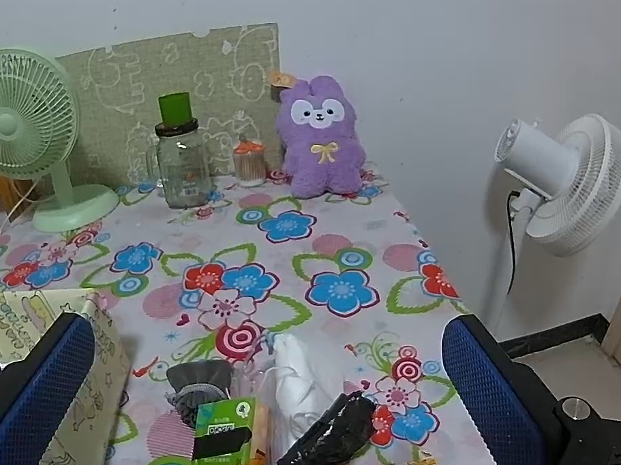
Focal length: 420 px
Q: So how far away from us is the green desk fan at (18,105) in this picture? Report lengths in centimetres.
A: Approximately 53.6 centimetres
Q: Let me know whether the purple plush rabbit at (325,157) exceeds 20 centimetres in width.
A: No
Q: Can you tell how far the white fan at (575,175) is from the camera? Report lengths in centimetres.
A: Approximately 61.8 centimetres
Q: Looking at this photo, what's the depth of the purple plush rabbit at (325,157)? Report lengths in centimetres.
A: Approximately 67.3 centimetres
